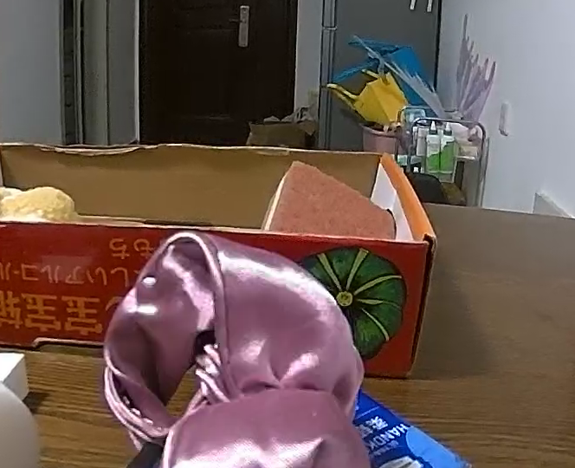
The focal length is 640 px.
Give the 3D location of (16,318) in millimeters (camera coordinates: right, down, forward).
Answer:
(-137, 41, 305)

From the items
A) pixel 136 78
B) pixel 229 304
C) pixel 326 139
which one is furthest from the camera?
pixel 136 78

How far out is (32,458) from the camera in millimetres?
186

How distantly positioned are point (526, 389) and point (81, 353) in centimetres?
22.5

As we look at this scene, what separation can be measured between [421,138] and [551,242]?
1491mm

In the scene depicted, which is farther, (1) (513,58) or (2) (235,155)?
(1) (513,58)

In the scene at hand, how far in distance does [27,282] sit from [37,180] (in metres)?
0.244

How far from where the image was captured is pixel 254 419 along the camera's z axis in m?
0.105

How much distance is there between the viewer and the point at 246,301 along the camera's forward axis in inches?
5.48

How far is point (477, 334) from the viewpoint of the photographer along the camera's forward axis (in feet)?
1.180

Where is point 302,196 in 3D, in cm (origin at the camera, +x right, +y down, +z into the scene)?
(0.8, -2.1, 35.3)

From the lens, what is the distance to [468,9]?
2341mm

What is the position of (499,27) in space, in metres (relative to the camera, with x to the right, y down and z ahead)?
(0.679, -0.673, 1.925)

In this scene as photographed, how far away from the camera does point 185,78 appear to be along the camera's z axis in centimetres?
483.0

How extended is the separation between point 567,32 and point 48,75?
2742 mm

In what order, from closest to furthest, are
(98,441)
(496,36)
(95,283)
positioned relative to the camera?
(98,441) < (95,283) < (496,36)

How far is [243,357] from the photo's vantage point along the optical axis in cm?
13.6

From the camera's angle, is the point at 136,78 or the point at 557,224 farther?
the point at 136,78

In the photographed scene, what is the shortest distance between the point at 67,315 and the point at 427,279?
0.173m

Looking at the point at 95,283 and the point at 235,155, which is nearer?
the point at 95,283

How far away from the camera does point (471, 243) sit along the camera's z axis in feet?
1.709

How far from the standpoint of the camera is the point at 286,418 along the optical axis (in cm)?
10.6
